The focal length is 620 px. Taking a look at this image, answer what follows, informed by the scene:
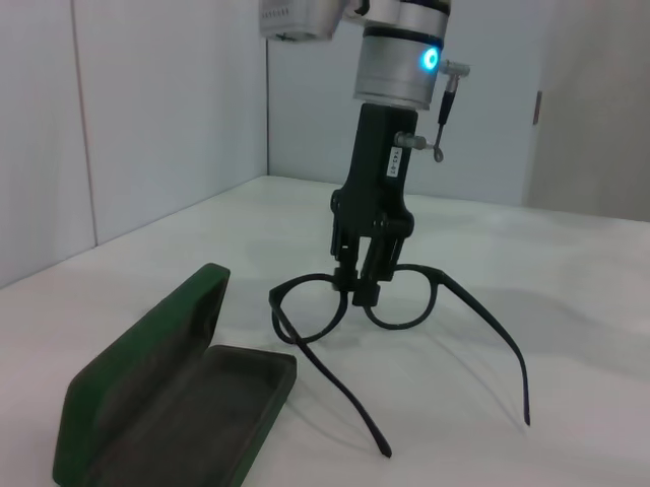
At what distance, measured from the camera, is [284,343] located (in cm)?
47.1

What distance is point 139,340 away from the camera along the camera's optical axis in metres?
0.307

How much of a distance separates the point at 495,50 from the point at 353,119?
0.700ft

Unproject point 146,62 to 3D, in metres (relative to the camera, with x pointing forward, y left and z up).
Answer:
(0.669, 0.184, 0.198)

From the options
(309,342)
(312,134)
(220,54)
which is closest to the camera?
(309,342)

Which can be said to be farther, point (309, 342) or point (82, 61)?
point (82, 61)

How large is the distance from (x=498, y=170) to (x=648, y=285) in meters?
0.301

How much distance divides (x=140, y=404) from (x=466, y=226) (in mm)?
512

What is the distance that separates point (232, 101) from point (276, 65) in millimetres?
112

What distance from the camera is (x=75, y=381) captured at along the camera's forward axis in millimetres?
270

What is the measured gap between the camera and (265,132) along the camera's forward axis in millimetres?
961

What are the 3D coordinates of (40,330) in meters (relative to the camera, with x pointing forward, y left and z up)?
(0.481, 0.214, -0.065)

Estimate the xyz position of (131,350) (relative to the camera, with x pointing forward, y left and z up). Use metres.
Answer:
(0.299, 0.090, -0.050)

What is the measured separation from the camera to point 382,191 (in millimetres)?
401

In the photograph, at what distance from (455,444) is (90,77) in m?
0.469

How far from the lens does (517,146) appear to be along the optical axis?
2.721ft

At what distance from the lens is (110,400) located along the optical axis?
0.281 metres

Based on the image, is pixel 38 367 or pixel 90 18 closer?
pixel 38 367

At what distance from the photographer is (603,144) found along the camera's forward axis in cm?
107.8

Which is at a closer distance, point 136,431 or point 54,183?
point 136,431

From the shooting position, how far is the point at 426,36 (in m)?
0.368

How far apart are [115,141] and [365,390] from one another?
1.288 ft

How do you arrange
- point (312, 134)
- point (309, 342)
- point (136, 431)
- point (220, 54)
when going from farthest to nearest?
point (312, 134)
point (220, 54)
point (309, 342)
point (136, 431)
